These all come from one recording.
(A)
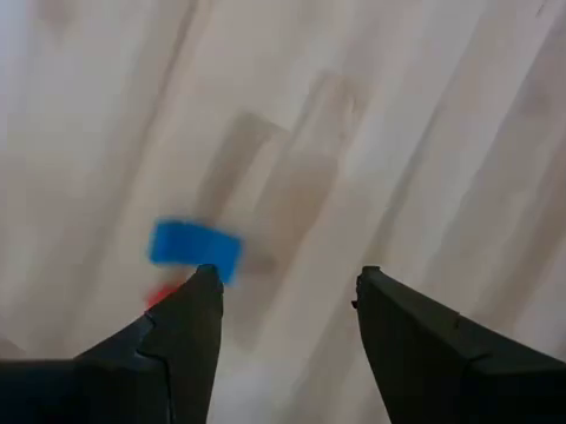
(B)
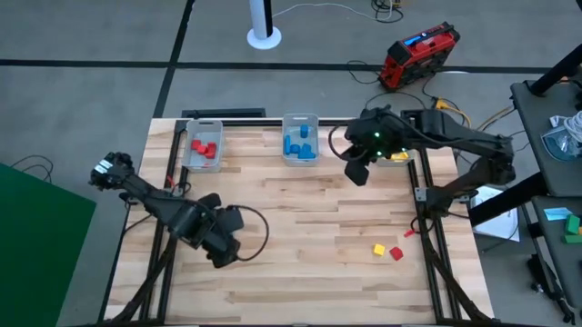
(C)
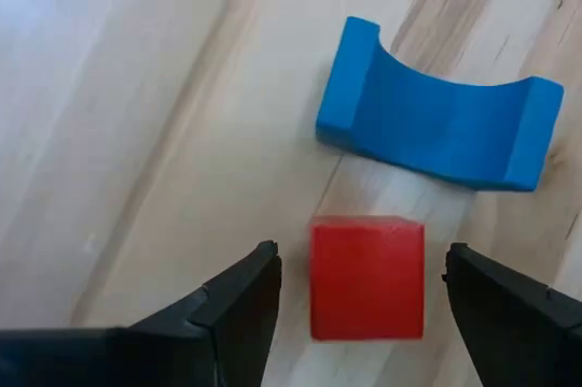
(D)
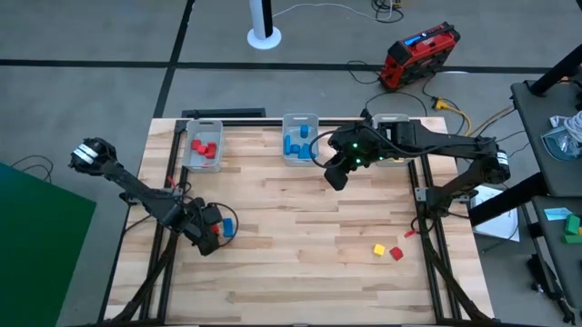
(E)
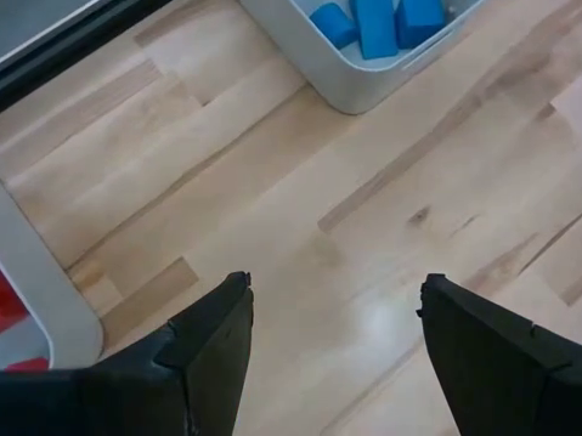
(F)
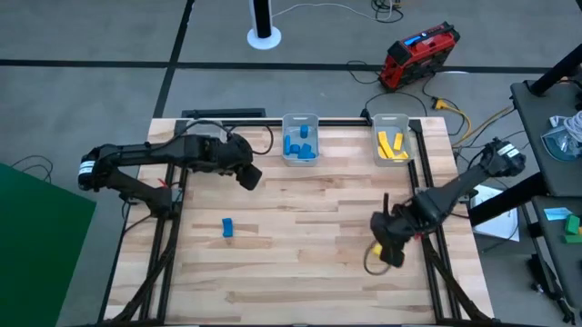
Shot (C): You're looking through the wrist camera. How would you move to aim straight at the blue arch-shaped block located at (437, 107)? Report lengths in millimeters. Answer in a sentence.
Depth aside, aligning with the blue arch-shaped block located at (437, 107) needs a move of 20 millimeters to the right and 45 millimeters up.
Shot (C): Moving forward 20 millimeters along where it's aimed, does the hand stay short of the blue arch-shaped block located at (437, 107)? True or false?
false
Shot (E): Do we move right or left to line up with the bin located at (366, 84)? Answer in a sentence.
With the gripper as reference, the bin located at (366, 84) sits to the right.
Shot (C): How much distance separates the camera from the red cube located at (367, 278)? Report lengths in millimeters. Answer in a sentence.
The z-distance from the camera to the red cube located at (367, 278) is 86 millimeters.
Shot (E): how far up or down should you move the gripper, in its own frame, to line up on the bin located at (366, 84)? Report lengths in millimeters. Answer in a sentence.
In the wrist camera image, the vertical offset of the bin located at (366, 84) from the gripper's pointing line is 52 millimeters up.
